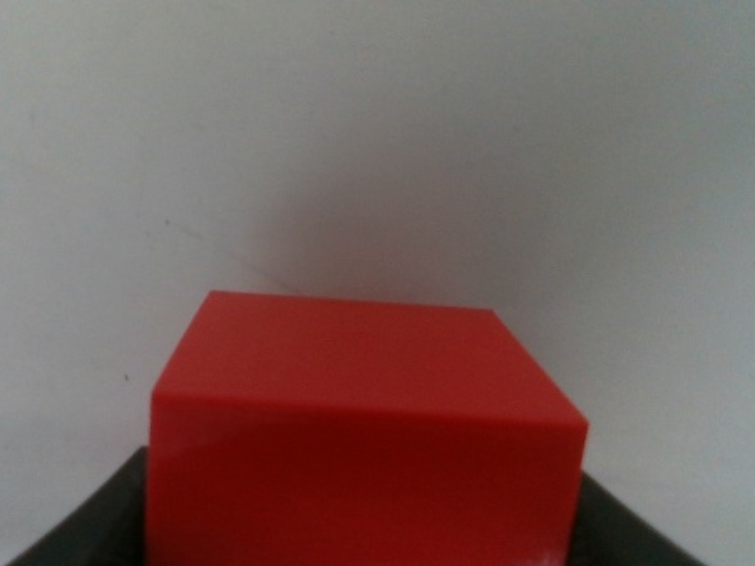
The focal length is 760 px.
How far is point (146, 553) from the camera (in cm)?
9.4
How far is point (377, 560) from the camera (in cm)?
9.3
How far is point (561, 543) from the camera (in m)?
0.094
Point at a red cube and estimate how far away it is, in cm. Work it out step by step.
Location: (347, 444)
Edge pixels: (149, 447), (583, 447)
Apparent span = 583 − 149 = 434 px
Physical span ≈ 5.2 cm
Distance = focal length × physical span / apparent span = 760 × 5.2 / 434 = 9.1 cm
